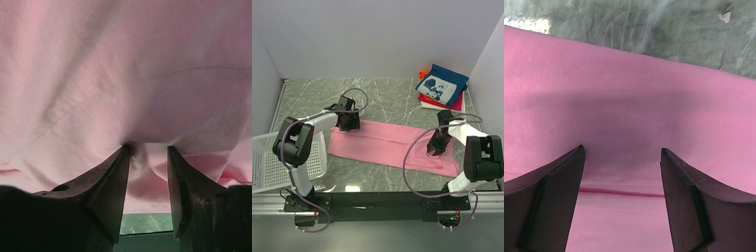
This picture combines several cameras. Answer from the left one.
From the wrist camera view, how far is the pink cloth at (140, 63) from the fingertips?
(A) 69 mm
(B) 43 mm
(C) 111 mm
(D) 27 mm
(A)
